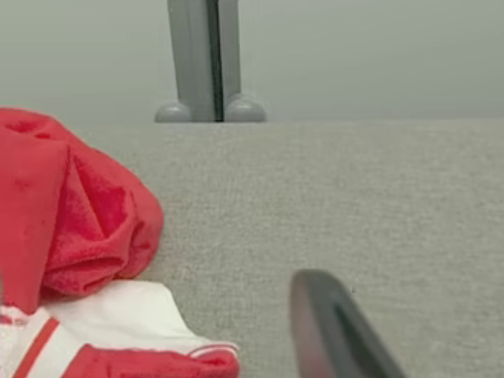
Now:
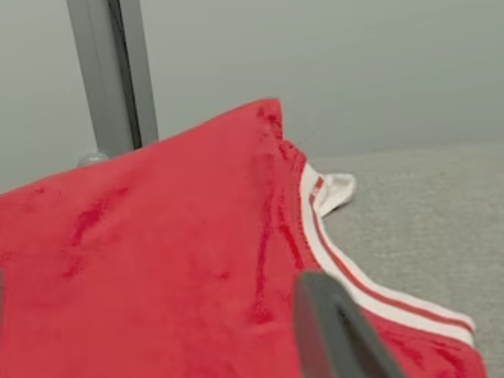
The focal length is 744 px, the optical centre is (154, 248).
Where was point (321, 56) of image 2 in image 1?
[417, 18]
